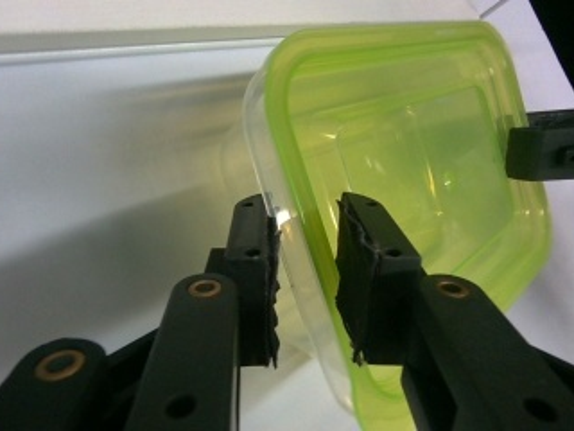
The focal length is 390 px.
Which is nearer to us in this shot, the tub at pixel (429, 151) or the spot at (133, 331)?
spot at (133, 331)

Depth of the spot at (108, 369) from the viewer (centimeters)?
5.8

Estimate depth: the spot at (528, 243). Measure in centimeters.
19.9

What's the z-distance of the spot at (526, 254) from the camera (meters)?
0.197

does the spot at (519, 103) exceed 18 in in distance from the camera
no

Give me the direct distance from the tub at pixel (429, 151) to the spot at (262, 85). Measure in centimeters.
11.9

